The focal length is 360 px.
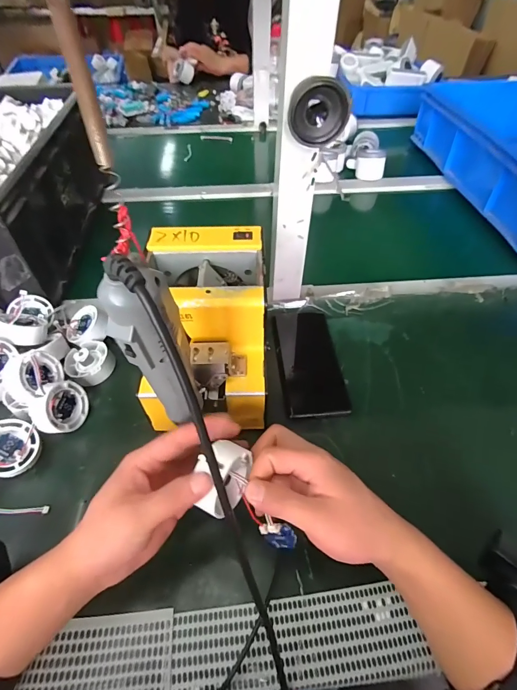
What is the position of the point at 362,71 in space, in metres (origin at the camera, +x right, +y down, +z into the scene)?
(0.306, -0.804, 1.068)

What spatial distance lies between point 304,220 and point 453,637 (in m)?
0.40

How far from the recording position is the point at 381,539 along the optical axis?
0.26 meters

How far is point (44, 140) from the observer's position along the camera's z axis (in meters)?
0.51

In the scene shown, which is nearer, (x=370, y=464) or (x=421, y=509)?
(x=421, y=509)

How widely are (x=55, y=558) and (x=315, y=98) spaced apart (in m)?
0.42

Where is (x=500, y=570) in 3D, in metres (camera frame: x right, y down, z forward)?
(0.180, 0.168, 0.271)

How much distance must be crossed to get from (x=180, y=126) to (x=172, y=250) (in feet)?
2.57

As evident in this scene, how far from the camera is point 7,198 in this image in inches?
16.76

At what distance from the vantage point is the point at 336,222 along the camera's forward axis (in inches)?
34.16

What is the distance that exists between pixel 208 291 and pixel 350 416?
218mm

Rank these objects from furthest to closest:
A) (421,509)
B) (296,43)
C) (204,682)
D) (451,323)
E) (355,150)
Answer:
(355,150)
(451,323)
(421,509)
(296,43)
(204,682)

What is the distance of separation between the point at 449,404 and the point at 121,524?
36.8 cm

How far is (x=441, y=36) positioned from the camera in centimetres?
208.4

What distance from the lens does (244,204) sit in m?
0.76

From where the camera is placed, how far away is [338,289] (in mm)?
553

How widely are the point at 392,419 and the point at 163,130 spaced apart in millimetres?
974

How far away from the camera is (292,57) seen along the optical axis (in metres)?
0.31

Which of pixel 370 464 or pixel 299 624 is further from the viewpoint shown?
pixel 370 464

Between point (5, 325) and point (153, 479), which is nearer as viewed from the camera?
point (153, 479)

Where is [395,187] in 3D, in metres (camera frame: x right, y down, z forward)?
(0.290, -0.333, 0.771)

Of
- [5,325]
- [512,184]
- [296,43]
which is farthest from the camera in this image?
[512,184]

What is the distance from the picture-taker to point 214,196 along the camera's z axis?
76.5cm
